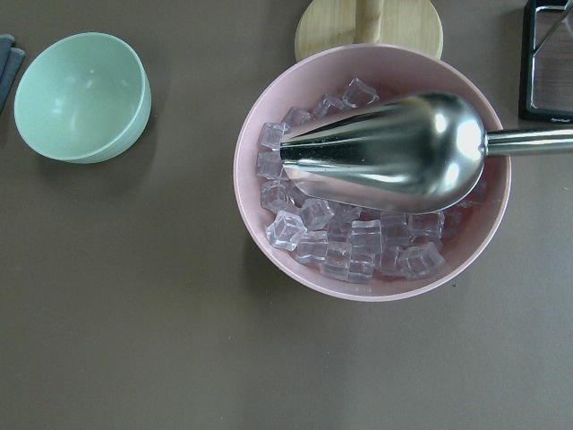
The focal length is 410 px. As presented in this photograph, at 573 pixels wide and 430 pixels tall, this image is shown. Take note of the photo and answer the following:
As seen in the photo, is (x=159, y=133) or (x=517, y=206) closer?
(x=517, y=206)

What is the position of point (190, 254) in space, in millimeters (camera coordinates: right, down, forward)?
(-95, 40, 404)

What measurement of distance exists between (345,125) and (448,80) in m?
0.09

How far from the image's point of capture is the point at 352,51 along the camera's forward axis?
0.33m

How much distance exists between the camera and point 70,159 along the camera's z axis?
1.262ft

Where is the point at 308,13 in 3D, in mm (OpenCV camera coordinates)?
(22, -211, 437)

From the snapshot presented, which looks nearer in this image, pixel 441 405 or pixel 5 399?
pixel 441 405

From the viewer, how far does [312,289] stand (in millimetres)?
382

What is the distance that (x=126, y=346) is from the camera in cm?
39.1

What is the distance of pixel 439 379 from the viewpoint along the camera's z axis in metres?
0.35

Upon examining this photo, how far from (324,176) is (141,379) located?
9.96 inches

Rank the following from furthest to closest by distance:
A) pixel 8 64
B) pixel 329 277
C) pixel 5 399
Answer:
pixel 8 64, pixel 5 399, pixel 329 277

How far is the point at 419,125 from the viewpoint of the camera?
283 mm

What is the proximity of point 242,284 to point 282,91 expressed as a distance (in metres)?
0.18

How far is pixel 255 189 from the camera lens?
0.34 meters

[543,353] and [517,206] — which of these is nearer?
[543,353]

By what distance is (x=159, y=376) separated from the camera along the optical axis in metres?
0.38

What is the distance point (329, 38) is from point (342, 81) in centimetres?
9.9

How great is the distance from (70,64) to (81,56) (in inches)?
0.55

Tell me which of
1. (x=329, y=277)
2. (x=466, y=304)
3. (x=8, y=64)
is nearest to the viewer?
(x=329, y=277)

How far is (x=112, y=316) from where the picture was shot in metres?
0.40

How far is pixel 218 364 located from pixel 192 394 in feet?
0.11

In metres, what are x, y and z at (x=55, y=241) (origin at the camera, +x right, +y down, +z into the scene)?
(-0.238, 0.029, 0.425)
